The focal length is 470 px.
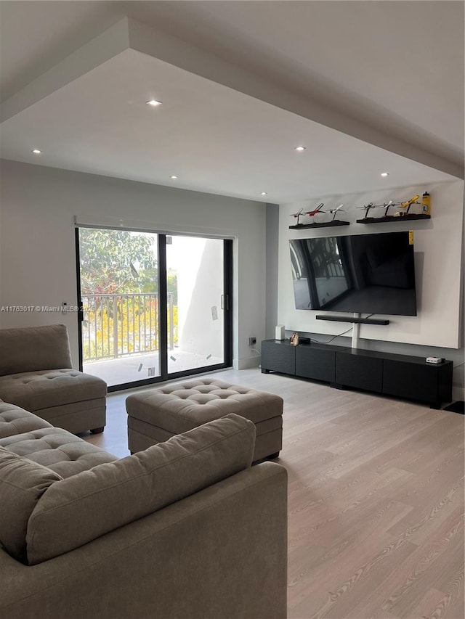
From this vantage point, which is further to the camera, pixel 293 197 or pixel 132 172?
pixel 293 197

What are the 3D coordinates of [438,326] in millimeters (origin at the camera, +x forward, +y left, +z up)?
(5051, -2203, -179)

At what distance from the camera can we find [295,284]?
6.27 meters

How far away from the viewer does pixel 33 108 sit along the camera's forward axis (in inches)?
108

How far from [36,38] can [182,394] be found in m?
2.31

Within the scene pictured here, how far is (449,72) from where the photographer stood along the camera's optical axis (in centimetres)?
263

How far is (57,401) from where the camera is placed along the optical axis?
3607mm

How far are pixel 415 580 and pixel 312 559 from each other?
46 cm

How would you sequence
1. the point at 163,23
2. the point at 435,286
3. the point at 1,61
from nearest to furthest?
the point at 163,23
the point at 1,61
the point at 435,286

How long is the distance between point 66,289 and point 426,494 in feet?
11.8

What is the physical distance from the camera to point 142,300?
18.1 feet

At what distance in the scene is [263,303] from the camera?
6.89 m

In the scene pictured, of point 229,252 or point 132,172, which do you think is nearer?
point 132,172

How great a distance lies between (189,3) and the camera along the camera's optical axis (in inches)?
79.2

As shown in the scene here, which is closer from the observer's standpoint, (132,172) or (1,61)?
(1,61)

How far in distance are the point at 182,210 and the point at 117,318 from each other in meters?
1.49

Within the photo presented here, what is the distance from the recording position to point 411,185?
5129 mm

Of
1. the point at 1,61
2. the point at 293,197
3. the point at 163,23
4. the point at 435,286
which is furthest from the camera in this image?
the point at 293,197

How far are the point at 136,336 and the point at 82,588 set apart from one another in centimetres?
447

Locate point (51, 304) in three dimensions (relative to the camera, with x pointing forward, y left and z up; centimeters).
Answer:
(456, 175, 5)

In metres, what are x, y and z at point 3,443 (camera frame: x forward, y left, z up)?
(2.33, 1.13, -0.66)

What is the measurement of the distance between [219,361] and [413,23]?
16.3 feet

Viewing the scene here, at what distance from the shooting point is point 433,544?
7.80ft
